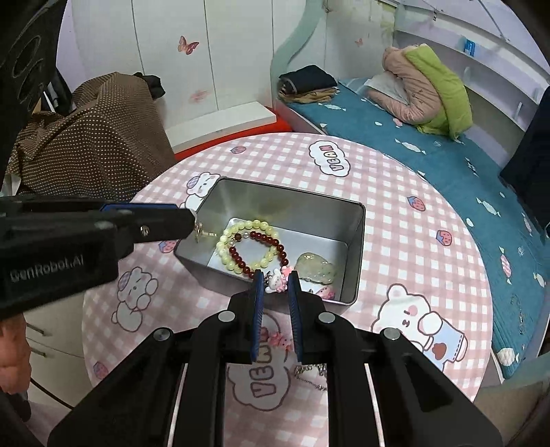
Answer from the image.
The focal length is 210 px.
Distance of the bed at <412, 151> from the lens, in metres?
0.808 m
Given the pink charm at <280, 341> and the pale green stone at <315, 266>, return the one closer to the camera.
the pink charm
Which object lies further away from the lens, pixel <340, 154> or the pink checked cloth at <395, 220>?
pixel <340, 154>
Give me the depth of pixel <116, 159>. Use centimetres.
46.2 cm
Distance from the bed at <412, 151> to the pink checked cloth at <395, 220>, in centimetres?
82.4 cm
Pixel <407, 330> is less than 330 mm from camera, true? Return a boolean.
true
